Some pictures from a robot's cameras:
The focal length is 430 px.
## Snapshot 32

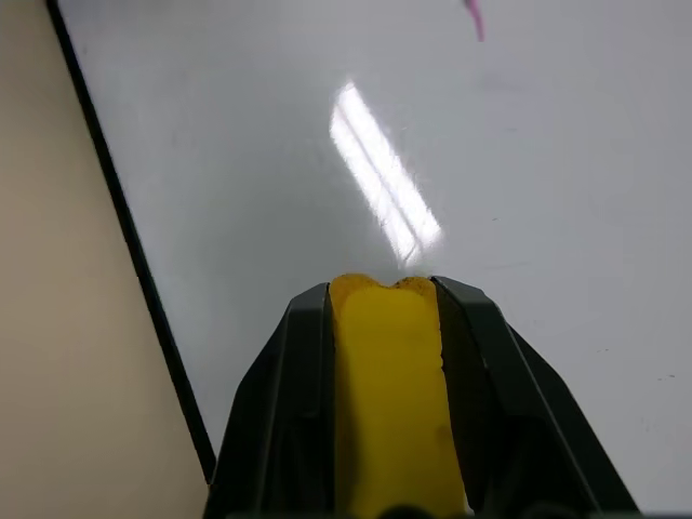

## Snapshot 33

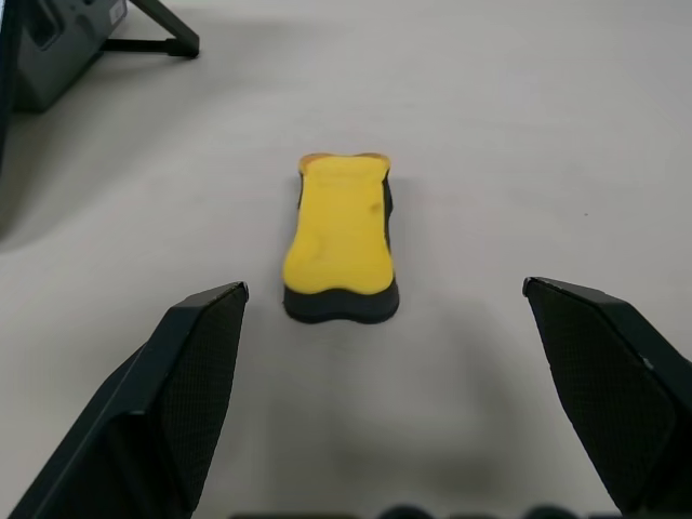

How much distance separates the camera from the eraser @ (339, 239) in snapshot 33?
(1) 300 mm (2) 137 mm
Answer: 2
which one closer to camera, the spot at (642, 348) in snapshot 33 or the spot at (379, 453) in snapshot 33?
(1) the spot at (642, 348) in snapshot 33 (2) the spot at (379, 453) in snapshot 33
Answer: 1
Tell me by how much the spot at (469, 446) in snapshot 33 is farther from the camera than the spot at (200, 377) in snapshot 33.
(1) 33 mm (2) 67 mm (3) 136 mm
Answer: 1
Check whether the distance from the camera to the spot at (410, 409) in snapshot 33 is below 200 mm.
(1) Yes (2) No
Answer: 1
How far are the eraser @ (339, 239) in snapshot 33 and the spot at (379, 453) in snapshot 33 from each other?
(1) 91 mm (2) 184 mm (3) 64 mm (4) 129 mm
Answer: 3
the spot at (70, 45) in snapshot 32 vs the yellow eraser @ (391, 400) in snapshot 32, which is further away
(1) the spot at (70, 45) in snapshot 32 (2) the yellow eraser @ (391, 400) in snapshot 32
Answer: 1
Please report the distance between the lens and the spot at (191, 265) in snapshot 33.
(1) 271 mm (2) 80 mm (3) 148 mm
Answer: 3
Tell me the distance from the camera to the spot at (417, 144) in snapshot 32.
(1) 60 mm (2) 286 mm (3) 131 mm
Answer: 3
